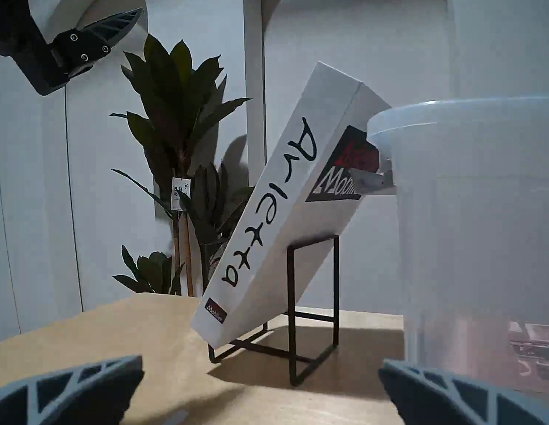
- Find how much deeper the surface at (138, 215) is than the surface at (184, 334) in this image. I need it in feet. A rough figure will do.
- 5 ft.
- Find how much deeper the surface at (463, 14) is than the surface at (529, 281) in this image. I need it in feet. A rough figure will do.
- 3 ft.
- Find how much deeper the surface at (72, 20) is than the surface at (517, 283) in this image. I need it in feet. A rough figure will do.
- 6 ft.
